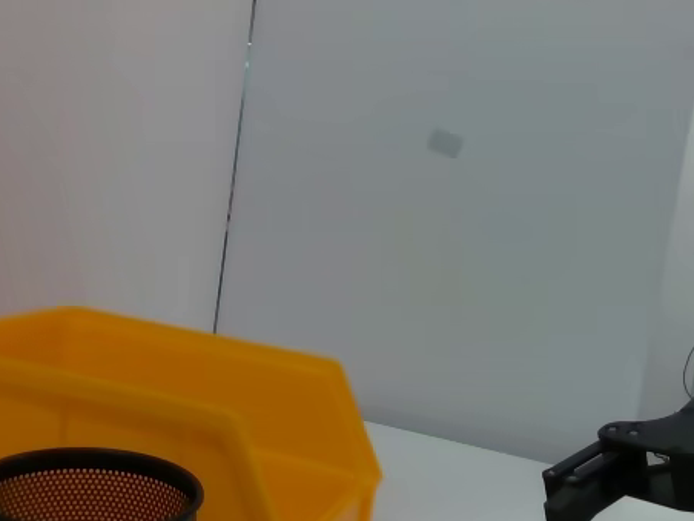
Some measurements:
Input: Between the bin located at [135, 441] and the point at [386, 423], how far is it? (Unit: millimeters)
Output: 466 millimeters
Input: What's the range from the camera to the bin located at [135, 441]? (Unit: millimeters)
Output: 420 millimeters
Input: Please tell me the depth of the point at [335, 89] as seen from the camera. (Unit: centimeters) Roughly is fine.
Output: 87 centimeters
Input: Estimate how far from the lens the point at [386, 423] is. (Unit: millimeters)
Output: 862 millimeters
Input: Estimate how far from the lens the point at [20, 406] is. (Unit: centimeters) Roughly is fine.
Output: 44 centimeters
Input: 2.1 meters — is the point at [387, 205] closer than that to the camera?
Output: Yes
